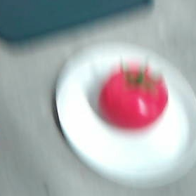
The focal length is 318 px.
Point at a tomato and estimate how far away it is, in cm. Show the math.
Pixel: (133, 97)
Edges: (105, 81), (160, 116)
Span in pixels = √((160 − 105)² + (116 − 81)²) = 65 px
Real span ≈ 7.5 cm
Distance = focal length × real span ÷ span in pixels = 318 × 7.5 ÷ 65 = 36.7 cm
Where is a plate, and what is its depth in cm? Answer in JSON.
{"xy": [153, 159], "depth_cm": 38.3}
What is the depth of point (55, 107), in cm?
38.7
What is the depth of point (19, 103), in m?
0.377
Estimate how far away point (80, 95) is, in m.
0.397
